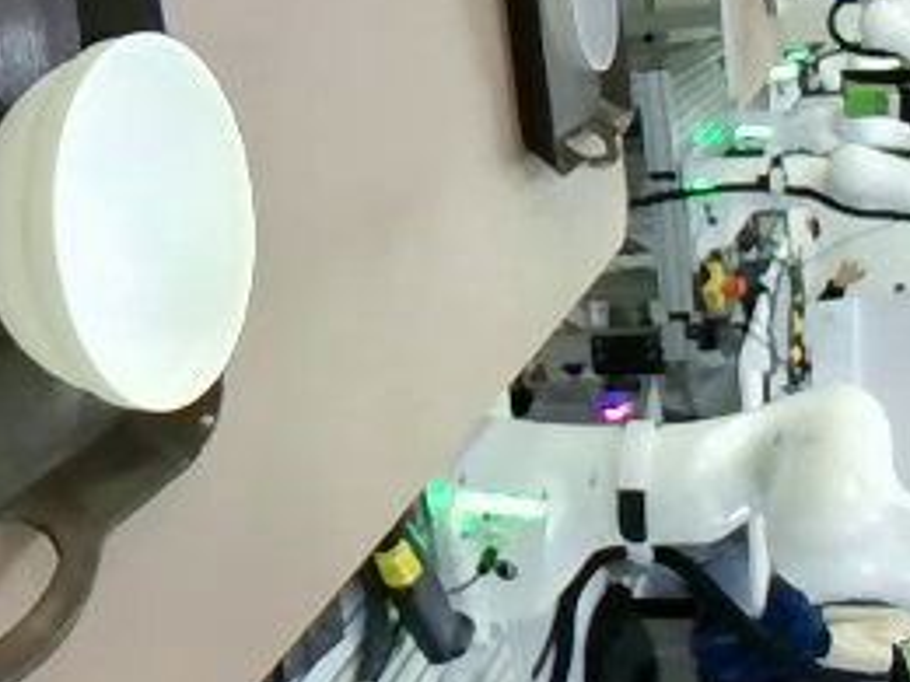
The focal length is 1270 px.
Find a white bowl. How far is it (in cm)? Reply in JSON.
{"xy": [120, 222], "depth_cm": 37.0}
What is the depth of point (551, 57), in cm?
91.6
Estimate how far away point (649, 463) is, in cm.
108.6
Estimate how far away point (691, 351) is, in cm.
296.9
